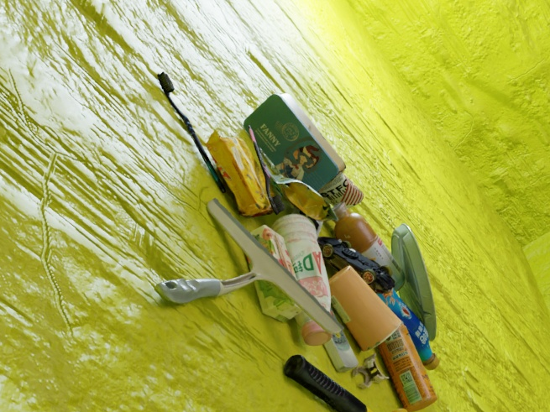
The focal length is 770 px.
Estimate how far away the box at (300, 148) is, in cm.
128.8
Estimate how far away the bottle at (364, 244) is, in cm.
139.8
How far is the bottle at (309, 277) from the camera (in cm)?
107.9
